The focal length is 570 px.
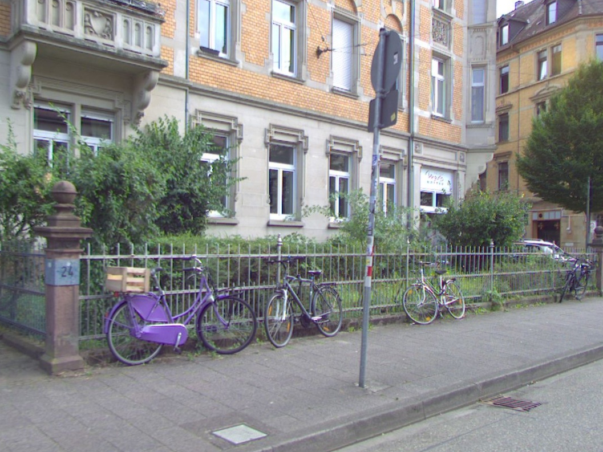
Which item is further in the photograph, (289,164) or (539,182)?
(539,182)

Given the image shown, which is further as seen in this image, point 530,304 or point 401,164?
point 401,164

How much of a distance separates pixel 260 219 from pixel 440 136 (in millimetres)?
8951

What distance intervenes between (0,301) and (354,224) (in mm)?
5651

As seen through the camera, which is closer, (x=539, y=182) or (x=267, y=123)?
(x=267, y=123)

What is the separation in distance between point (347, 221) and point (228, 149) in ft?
19.9

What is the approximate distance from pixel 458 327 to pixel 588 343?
5.82 feet

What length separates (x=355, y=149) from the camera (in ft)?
60.2

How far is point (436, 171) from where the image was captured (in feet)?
70.8

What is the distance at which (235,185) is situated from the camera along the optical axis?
14.9 metres

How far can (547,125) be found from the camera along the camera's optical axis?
989 inches

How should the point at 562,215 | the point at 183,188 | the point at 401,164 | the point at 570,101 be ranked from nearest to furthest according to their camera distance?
the point at 183,188
the point at 401,164
the point at 570,101
the point at 562,215

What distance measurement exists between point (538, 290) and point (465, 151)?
9863mm

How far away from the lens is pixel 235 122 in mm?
14787

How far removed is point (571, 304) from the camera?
42.6 feet

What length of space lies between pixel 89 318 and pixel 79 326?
1074mm

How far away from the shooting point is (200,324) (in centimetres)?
659

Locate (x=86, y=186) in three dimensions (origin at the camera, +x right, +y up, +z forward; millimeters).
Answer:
(-2483, 443, 6367)

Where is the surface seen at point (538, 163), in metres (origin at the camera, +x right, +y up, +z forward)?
(9.88, 2.53, 24.72)

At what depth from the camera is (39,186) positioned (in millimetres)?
8261

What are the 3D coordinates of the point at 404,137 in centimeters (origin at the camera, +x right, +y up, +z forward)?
(354, 296, 2006)

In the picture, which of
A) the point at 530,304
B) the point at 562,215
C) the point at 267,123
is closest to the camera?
the point at 530,304

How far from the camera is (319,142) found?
16977 millimetres
